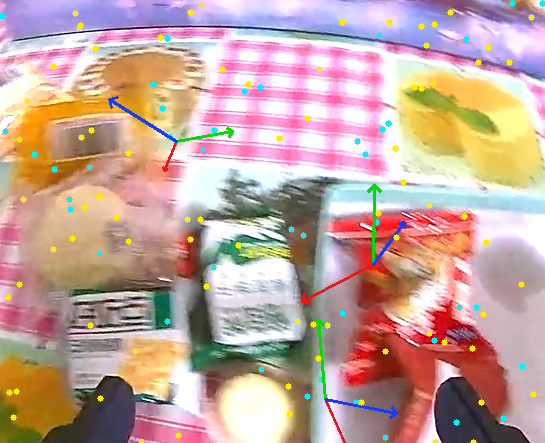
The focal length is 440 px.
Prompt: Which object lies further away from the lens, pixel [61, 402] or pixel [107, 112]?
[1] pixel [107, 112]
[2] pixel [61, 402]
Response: 1

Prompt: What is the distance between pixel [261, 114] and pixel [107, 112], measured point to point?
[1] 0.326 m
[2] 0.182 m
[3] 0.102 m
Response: 3

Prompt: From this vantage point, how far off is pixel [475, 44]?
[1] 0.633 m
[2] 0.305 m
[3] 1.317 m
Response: 2

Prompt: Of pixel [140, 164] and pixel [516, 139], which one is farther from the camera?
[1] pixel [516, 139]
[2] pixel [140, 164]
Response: 1

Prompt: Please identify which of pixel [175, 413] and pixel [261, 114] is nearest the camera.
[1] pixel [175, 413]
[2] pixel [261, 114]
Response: 1

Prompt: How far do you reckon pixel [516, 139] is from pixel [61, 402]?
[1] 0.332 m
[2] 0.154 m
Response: 1

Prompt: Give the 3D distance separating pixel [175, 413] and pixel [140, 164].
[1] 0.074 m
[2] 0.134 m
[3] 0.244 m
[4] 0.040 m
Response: 2

